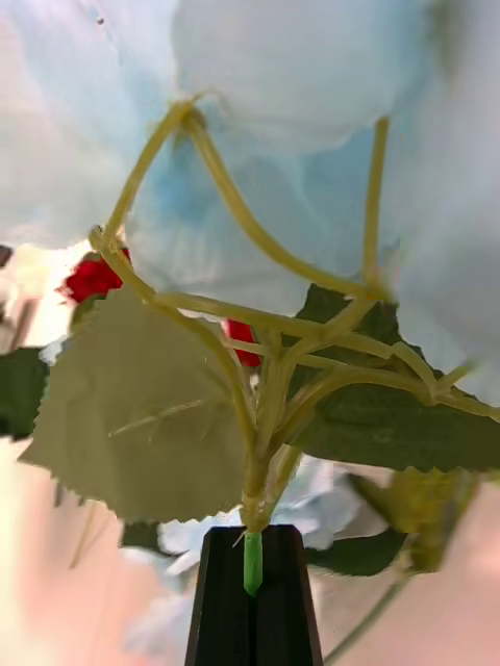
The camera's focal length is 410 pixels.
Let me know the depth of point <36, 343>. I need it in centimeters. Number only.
69.9
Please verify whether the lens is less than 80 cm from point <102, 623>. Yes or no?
Yes.
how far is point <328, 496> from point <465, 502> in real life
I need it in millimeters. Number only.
80
